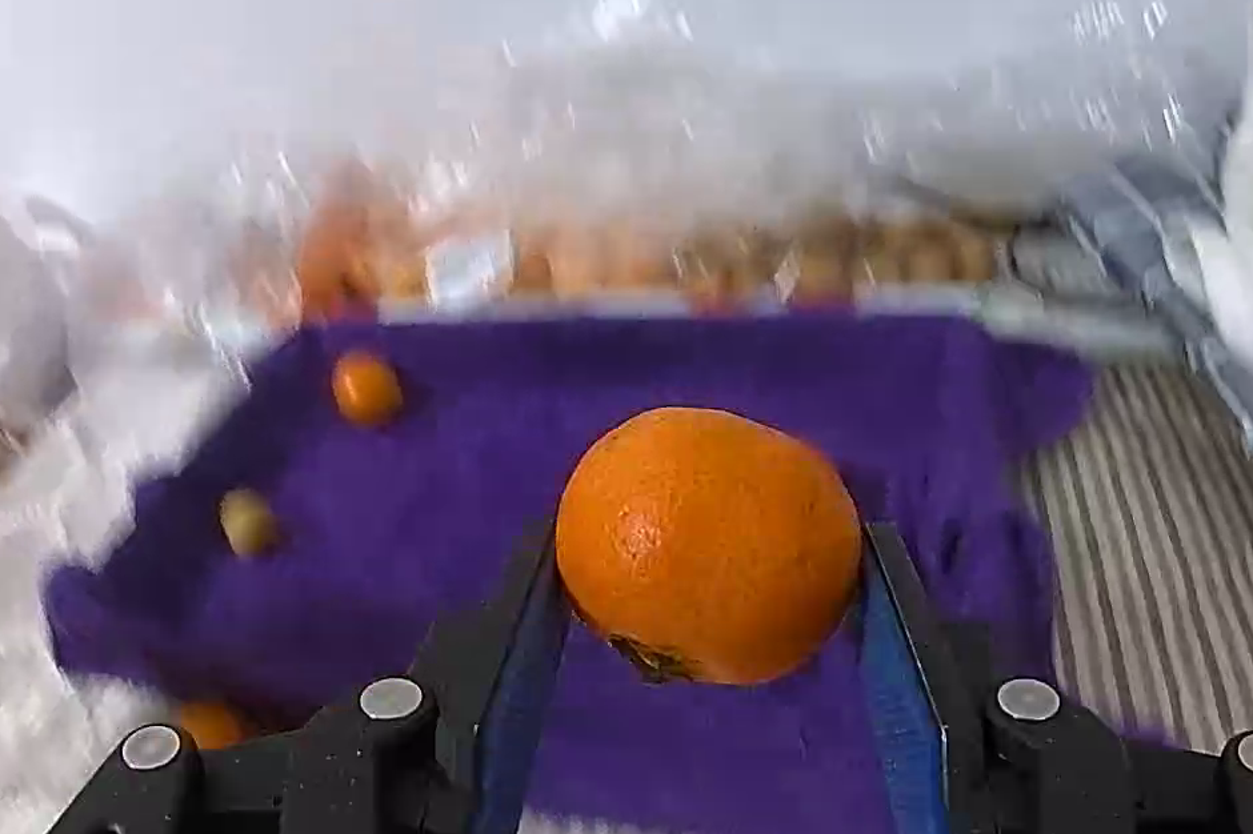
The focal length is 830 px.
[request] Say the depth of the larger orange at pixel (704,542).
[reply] That's 10 cm.
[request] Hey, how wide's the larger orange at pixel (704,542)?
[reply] It measures about 4 cm.
